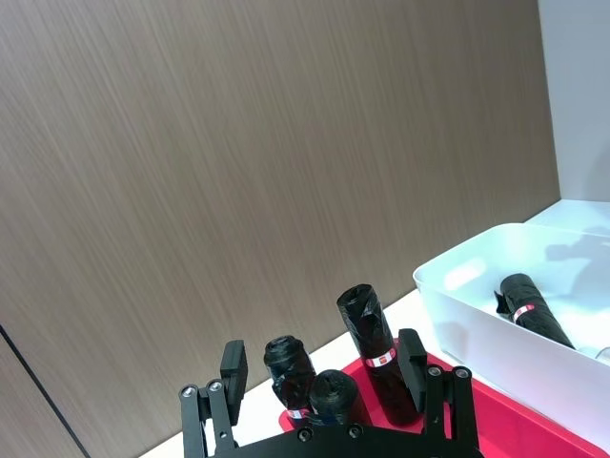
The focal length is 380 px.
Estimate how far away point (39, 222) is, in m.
0.430
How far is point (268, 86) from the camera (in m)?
0.526
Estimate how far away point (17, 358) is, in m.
0.435
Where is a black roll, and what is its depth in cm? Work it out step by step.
Pixel: (335, 400)
Edges: (310, 397), (360, 396)
Span in pixels = √((360 − 310)² + (397 − 396)²) = 50 px
Physical span ≈ 3.8 cm
Depth = focal length × physical span ÷ span in pixels = 380 × 3.8 ÷ 50 = 28.9 cm
